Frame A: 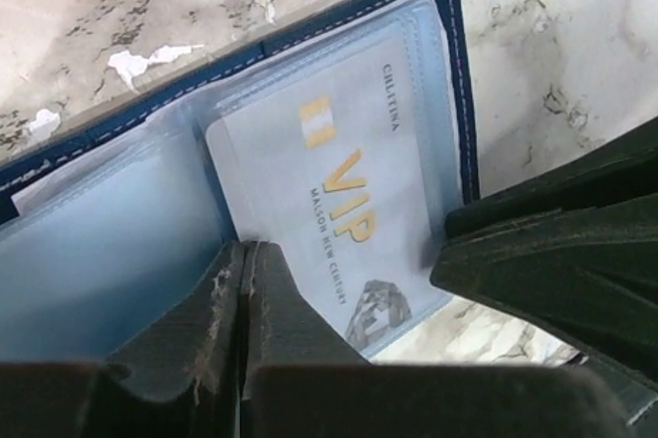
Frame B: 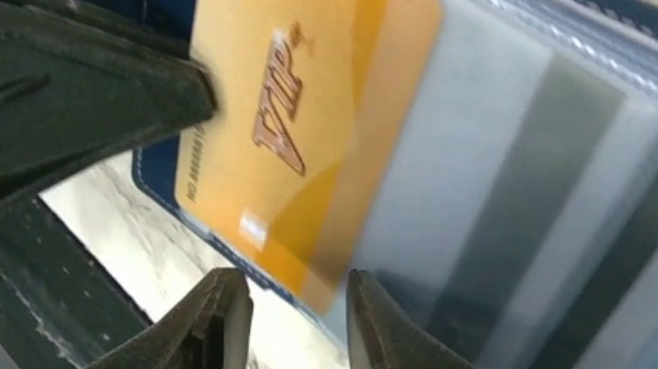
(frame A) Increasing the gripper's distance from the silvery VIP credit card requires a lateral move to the left.
